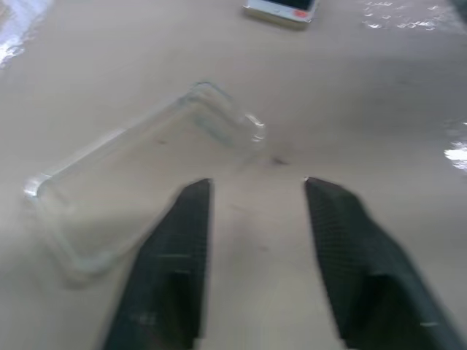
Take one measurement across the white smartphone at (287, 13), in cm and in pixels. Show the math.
True span: about 5.2 cm
Edges: (247, 13), (314, 13)
Apparent span = 314 - 247 = 67 px
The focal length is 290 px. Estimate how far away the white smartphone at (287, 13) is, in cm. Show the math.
Distance = focal length * true span / apparent span = 290 * 5.2 / 67 = 22.5 cm
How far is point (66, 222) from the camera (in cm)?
13.6
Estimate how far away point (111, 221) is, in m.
0.137
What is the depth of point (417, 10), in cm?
24.3
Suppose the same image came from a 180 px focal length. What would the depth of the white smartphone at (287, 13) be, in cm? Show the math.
Distance = focal length * true span / apparent span = 180 * 5.2 / 67 = 14.0 cm
